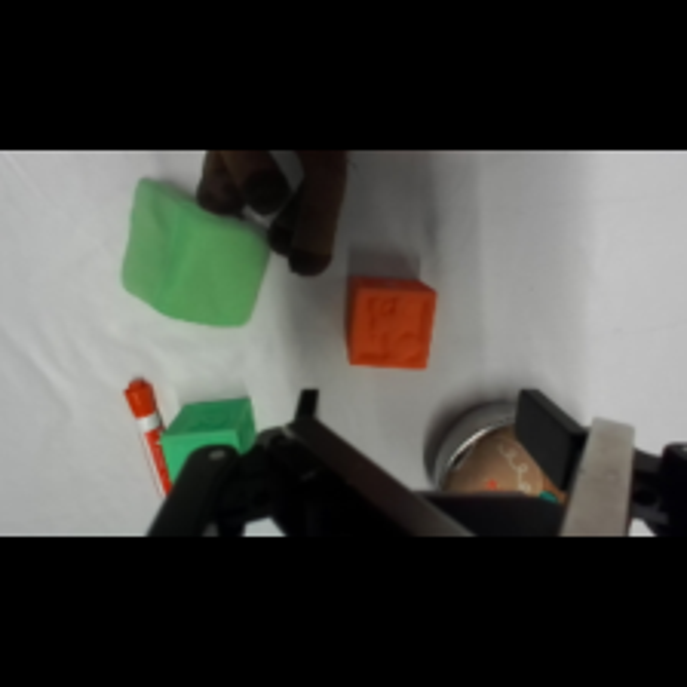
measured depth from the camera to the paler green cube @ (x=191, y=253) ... 24 centimetres.
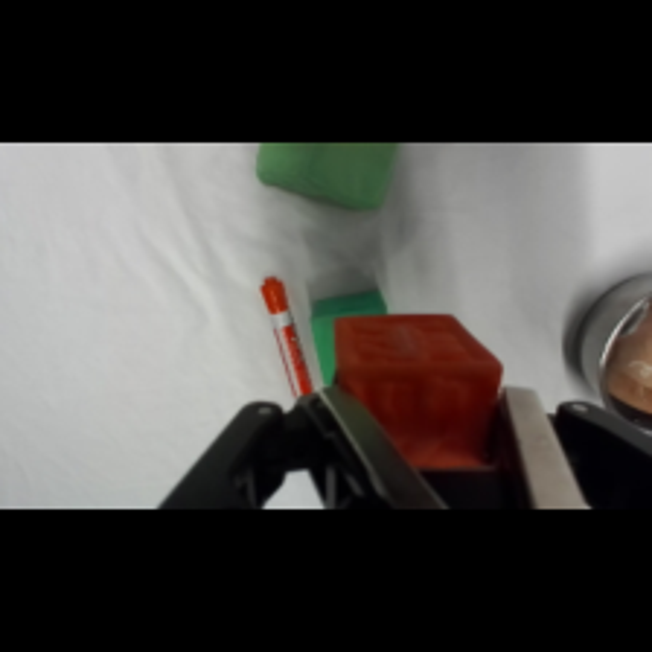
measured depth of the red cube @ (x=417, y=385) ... 11 centimetres.
